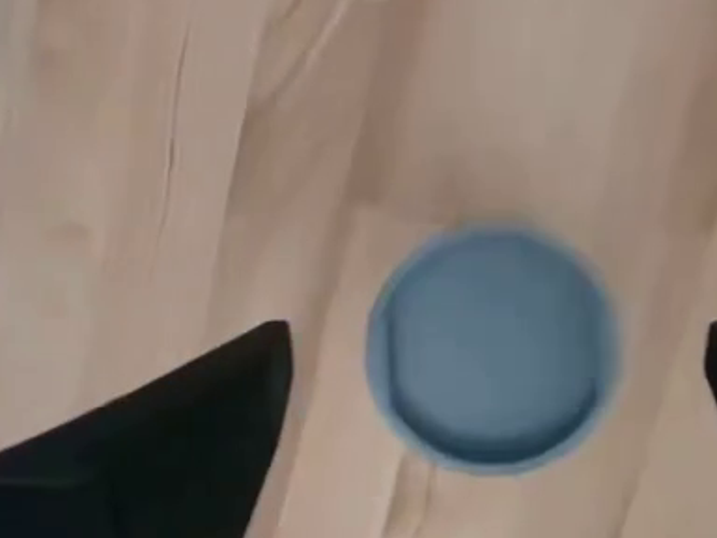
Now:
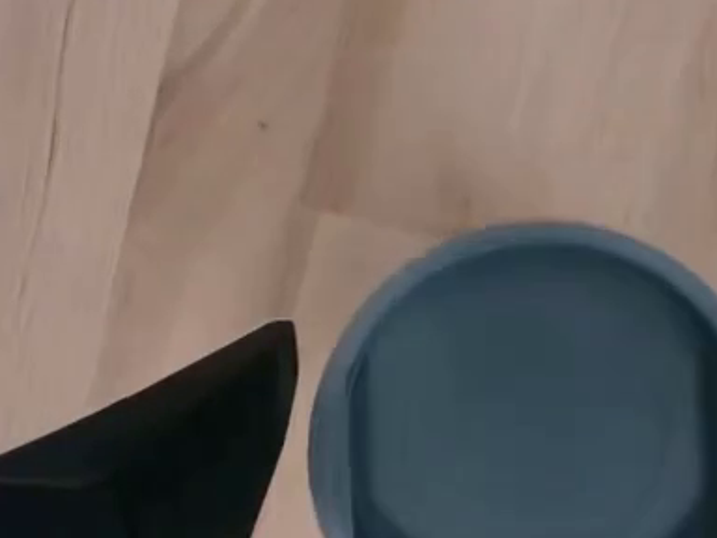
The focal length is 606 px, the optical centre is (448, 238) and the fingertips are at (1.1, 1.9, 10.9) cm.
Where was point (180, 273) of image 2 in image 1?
[262, 250]
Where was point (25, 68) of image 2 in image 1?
[150, 102]
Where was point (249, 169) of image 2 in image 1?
[309, 175]
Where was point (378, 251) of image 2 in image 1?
[399, 233]
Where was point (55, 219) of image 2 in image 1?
[174, 212]
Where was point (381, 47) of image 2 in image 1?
[401, 87]
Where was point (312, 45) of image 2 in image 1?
[352, 87]
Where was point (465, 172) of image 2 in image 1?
[461, 176]
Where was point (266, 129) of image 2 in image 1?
[321, 148]
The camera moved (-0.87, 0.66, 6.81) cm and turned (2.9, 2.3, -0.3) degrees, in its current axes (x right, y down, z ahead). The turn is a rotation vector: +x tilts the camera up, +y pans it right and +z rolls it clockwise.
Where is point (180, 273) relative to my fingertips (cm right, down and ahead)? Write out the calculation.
Match in image 1: (262, 250)
Lens distortion: small
Corrected for the turn = (262, 250) rotated by (-2.9, -2.3, 0.3) degrees = (234, 280)
Disparity in x = 234 - 180 = 54 px
Pixels from centre = 234 - 448 = -214 px
Depth = (focal length · move right - pixels from centre · move ahead) / disparity = (606 · (-0.87) - (-214) · 6.81) / 54 = (-527.22 - (-1457.34)) / 54 = 930.12 / 54 = 17.2 cm
Right of the camera = (x - centre x) · depth / focal length = (180 - 448) · 17.2 / 606 = -7.6 cm
Down from the camera = (y - centre y) · depth / focal length = (273 - 238) · 17.2 / 606 = 1.0 cm
From the fingertips = (right, down, depth) - fingertips = (-7.6, 1.0, 17.2) - (1.1, 1.9, 10.9) = (-8.7, -0.9, 6.3) cm
Between the fingers? no
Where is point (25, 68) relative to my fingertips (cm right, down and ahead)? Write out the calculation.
Match in image 1: (150, 102)
Lens distortion: small
Corrected for the turn = (150, 102) rotated by (-2.9, -2.3, 0.3) degrees = (123, 130)
Disparity in x = 123 - 25 = 98 px
Pixels from centre = 123 - 448 = -325 px
Depth = (focal length · move right - pixels from centre · move ahead) / disparity = (606 · (-0.87) - (-325) · 6.81) / 98 = (-527.22 - (-2213.25)) / 98 = 1686.03 / 98 = 17.2 cm
Right of the camera ≈ -12.2 cm
Down from the camera ≈ -4.9 cm
From the fingertips = (right, down, depth) - fingertips = (-12.2, -4.9, 17.2) - (1.1, 1.9, 10.9) = (-13.3, -6.8, 6.3) cm
Between the fingers? no
